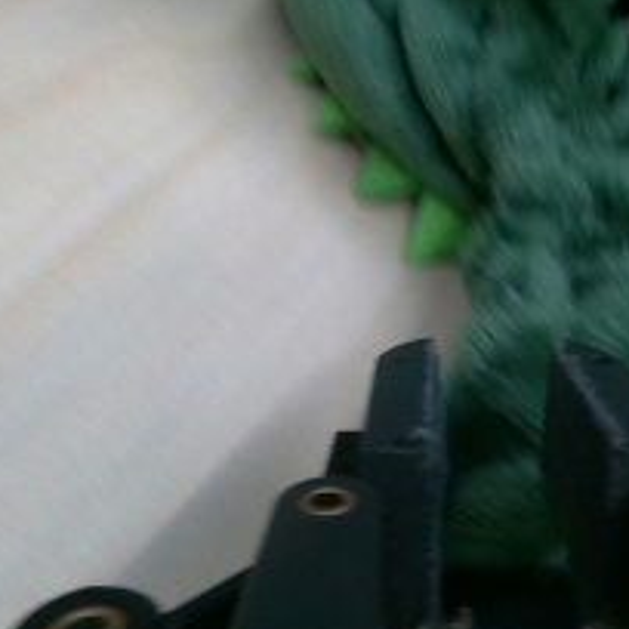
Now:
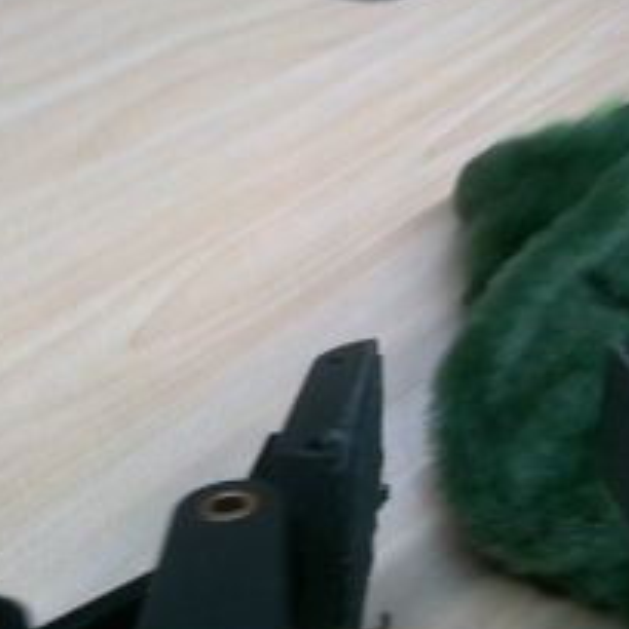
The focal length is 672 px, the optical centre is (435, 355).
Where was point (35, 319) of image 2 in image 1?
out of view
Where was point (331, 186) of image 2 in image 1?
out of view
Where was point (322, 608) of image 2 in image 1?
on the gripper
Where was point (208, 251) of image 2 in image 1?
out of view
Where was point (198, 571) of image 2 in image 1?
on the gripper
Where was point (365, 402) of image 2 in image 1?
on the gripper
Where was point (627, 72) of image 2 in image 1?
out of view
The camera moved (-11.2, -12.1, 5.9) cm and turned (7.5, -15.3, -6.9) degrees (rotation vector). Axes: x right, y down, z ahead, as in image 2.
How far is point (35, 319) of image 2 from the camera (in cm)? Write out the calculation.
Match in image 1: out of view, so can't triangulate
Depth by eye ≈ 16.3 cm
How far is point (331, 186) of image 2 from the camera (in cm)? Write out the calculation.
Match in image 1: out of view, so can't triangulate
Depth by eye ≈ 19.4 cm
